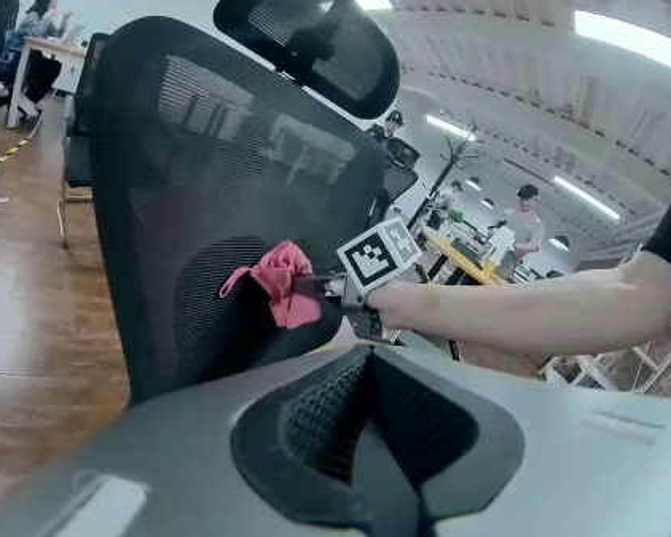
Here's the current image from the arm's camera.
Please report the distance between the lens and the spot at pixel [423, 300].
275 mm
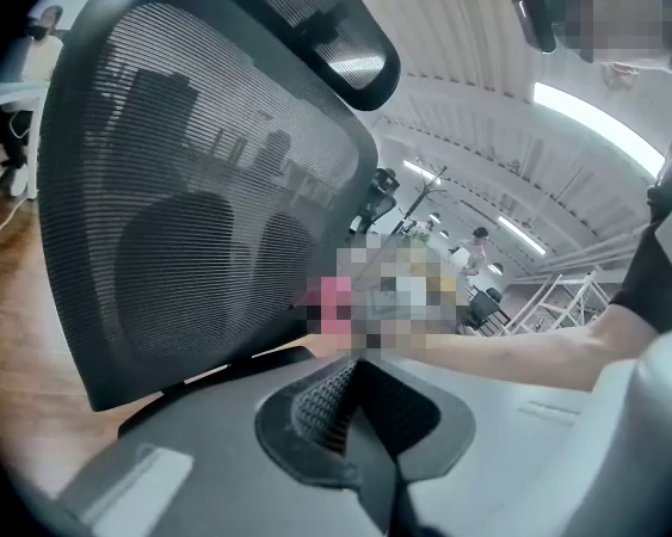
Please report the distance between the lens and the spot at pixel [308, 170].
266 mm
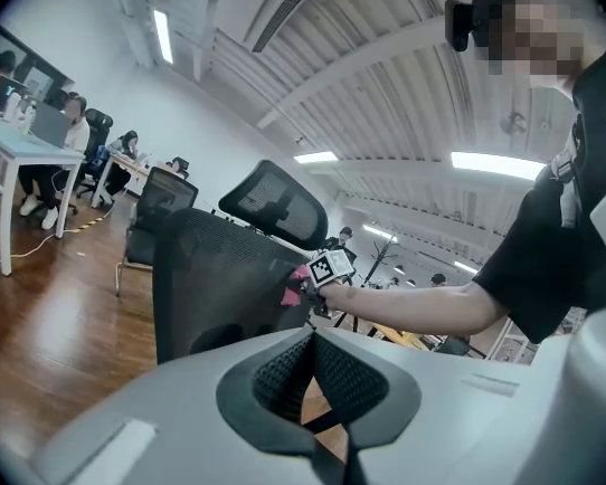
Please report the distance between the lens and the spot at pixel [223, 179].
3331 mm
